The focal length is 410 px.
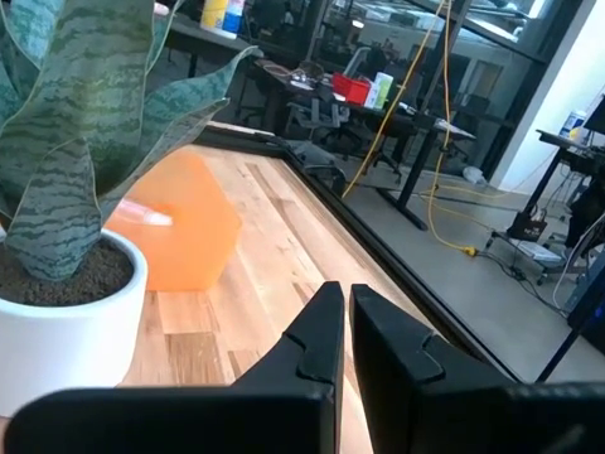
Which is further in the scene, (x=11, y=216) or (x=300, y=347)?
(x=11, y=216)

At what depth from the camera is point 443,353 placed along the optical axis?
0.214 ft

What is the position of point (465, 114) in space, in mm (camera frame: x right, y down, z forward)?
(1664, -1149, 4086)

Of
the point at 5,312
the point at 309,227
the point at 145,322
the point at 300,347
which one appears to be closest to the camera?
the point at 300,347

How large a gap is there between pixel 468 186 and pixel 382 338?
4.65 metres

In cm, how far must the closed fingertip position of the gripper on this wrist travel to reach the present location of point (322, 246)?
39.9

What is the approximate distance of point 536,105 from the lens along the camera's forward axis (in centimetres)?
390.8

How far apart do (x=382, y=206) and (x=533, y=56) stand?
7.489 ft

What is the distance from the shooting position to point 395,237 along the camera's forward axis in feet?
9.14

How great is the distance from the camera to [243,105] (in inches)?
113.77

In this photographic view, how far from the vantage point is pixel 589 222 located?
2.82m

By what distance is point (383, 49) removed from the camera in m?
3.43

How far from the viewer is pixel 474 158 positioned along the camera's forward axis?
4316mm

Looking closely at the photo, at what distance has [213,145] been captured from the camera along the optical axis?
2.426 ft

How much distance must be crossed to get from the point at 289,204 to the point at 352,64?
9.101 feet

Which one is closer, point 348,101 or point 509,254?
point 348,101

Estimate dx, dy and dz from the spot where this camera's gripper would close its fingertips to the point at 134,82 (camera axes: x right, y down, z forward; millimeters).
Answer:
(-80, -76, 53)

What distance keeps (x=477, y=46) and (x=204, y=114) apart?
4.33 meters

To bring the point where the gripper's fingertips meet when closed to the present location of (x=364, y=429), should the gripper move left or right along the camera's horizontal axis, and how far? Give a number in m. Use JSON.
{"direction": "right", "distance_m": 0.028}

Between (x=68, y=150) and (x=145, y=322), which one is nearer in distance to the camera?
(x=68, y=150)

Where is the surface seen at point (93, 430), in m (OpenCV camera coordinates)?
(-0.018, 0.017, 0.035)

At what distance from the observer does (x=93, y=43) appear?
0.14 m

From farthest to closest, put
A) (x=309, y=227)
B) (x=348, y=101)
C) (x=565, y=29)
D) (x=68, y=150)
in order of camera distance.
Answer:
(x=565, y=29) → (x=348, y=101) → (x=309, y=227) → (x=68, y=150)

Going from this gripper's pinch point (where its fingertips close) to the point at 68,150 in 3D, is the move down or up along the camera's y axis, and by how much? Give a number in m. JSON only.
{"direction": "up", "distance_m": 0.050}

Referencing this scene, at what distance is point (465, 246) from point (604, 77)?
242.0 centimetres

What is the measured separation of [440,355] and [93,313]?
191mm

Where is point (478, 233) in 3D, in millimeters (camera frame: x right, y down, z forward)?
(1453, 57, 3313)
